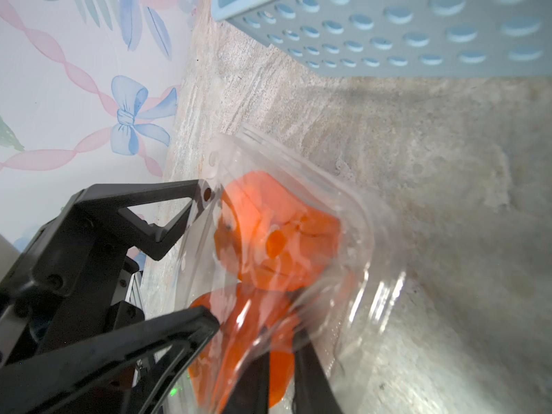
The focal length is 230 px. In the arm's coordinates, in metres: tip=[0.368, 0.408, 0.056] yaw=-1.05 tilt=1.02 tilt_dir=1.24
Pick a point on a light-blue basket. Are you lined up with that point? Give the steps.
Light-blue basket: at (348, 38)
Spot straight below the gripper: (352, 323)
Offset right in the image ≈ 0.033 m
Offset up in the image ≈ 0.115 m
Image right, in the arm's axes = (cos(yaw), sin(yaw)) = (cos(-1.05), sin(-1.05)) = (0.498, -0.867)
Image up, in the arm's axes = (-sin(yaw), cos(yaw)) = (0.867, 0.498)
Move = offset right · image right + offset up · image up = 0.033 · (0.498, -0.867) + 0.115 · (0.867, 0.498) = (0.116, 0.029) m
Goal = tip + move = (0.368, 0.408) + (0.116, 0.029) = (0.484, 0.437) m
Length of the move = √(0.116² + 0.029²) = 0.120 m
Lined up (within 0.02 m)? 0.120 ≥ 0.02, so no
